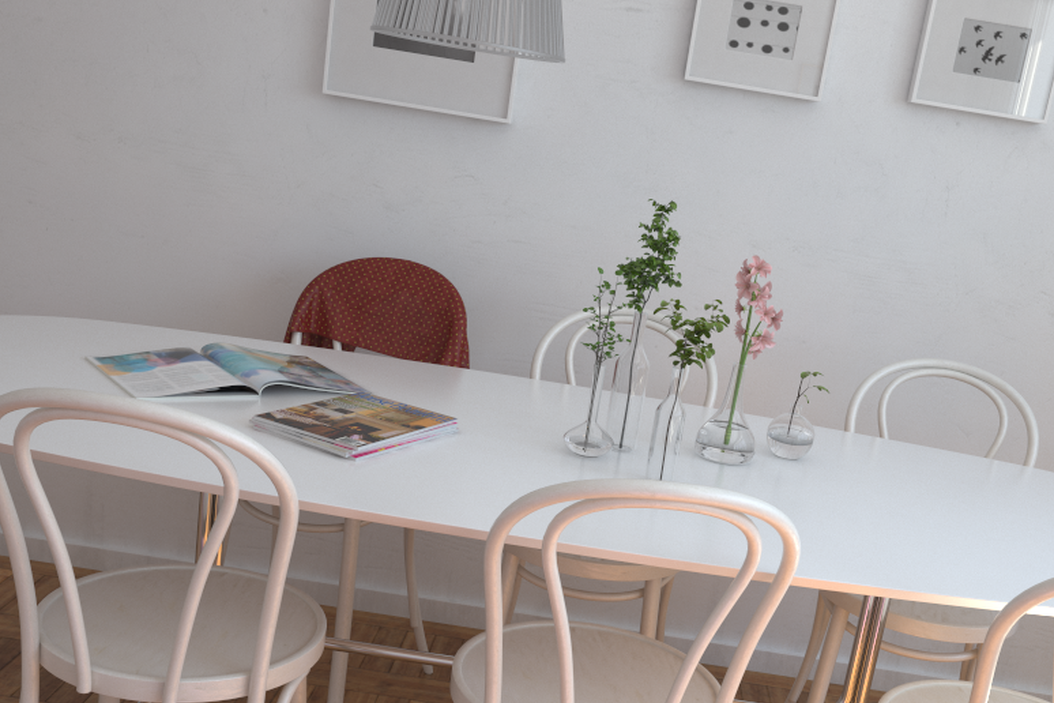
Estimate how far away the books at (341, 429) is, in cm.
189.6
